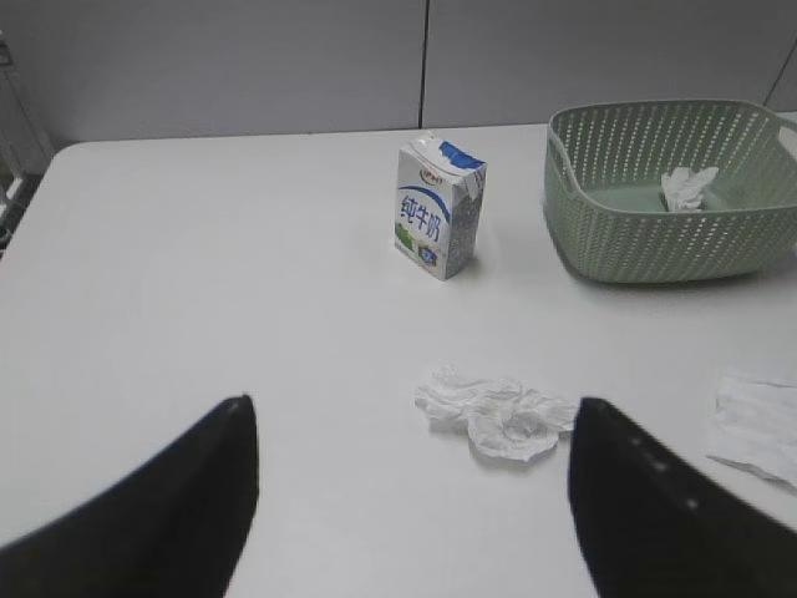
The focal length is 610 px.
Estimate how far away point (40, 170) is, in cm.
156.1
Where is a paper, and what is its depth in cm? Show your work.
Pixel: (511, 420)
Edge pixels: (420, 386), (557, 439)
Apparent size = √((557 - 420)² + (439 - 386)²) = 147 px
Actual size ≈ 10.0 cm
Distance = focal length × actual size / apparent size = 610 × 10.0 / 147 = 41.5 cm
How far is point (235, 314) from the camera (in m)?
0.498
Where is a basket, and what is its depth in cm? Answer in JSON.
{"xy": [613, 227], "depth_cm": 46.2}
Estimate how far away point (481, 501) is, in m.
0.394
